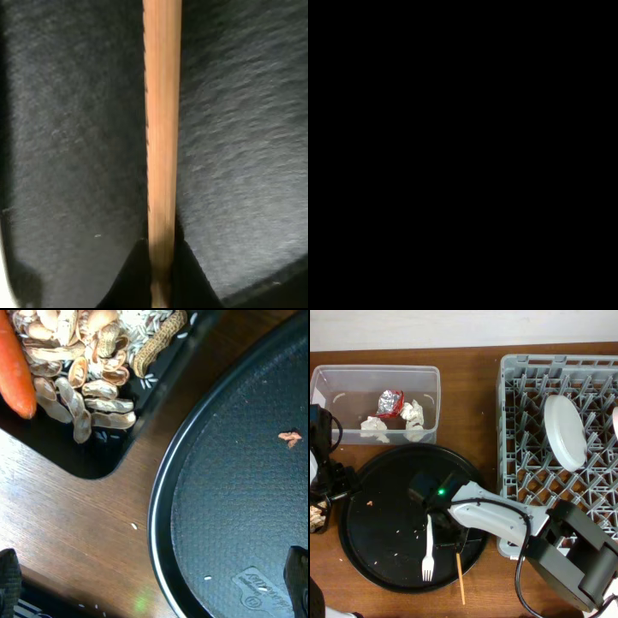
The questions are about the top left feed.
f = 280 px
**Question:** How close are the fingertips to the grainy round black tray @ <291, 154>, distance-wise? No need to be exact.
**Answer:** 5 centimeters.

